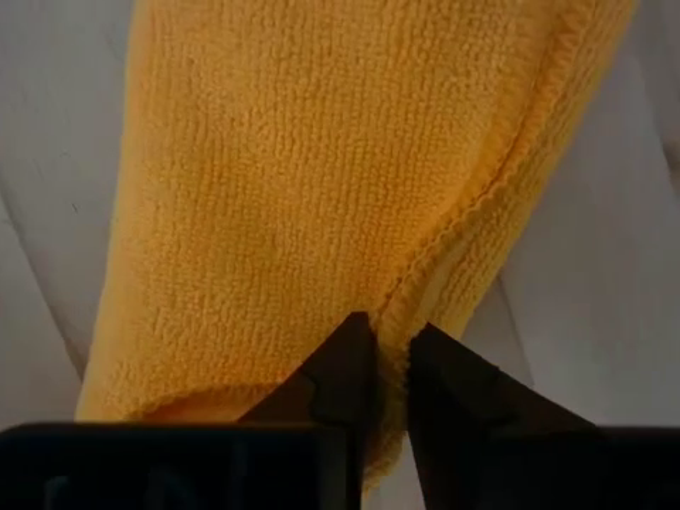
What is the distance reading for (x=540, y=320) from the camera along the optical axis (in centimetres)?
12.1

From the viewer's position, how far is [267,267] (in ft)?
0.382

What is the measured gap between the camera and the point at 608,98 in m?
0.110

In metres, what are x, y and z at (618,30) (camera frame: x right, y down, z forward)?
(0.062, -0.050, 0.100)

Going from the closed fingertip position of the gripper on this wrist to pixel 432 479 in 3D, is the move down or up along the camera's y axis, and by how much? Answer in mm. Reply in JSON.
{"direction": "down", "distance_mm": 20}

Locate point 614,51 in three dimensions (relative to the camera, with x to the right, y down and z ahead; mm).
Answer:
(63, -46, 103)

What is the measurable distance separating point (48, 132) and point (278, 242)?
81 mm

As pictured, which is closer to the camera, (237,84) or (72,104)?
(237,84)

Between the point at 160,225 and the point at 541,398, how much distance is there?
95mm

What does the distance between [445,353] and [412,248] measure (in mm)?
32

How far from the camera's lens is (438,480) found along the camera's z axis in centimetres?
7.7

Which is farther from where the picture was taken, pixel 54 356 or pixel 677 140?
pixel 54 356

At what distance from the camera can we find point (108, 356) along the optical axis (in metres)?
0.124

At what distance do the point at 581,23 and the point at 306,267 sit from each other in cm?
8.2

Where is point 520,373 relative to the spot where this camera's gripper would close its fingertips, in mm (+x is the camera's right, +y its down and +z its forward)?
(37, 12, 15)

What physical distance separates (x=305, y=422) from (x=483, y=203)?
67 mm

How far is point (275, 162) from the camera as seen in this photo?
11.3 centimetres

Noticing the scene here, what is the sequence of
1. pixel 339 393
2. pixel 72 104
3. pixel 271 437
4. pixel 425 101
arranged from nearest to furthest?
pixel 271 437 → pixel 339 393 → pixel 425 101 → pixel 72 104

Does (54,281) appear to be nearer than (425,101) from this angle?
No

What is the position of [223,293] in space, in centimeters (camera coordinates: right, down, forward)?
(-3.0, 1.0, 11.7)

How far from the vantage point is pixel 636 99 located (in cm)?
10.9

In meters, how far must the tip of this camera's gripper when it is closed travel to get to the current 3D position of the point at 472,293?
0.022

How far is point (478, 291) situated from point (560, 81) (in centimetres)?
5.1

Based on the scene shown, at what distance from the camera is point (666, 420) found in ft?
0.391

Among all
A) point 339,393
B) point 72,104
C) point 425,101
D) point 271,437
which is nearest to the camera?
point 271,437

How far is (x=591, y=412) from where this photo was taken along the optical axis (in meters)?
0.122

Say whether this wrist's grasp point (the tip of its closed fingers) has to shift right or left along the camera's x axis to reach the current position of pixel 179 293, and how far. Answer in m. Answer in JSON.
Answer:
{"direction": "left", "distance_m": 0.053}
